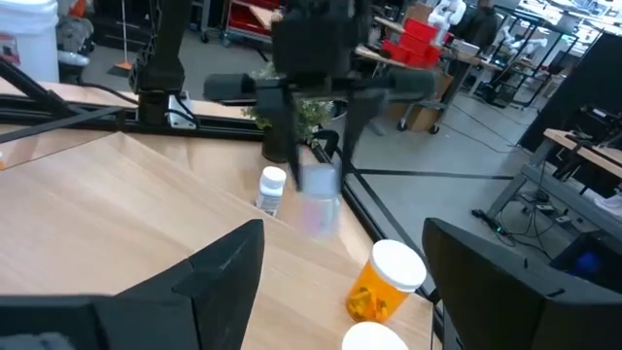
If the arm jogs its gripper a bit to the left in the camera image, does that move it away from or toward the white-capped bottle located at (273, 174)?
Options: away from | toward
toward
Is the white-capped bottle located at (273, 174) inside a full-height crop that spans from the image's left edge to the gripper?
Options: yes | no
yes
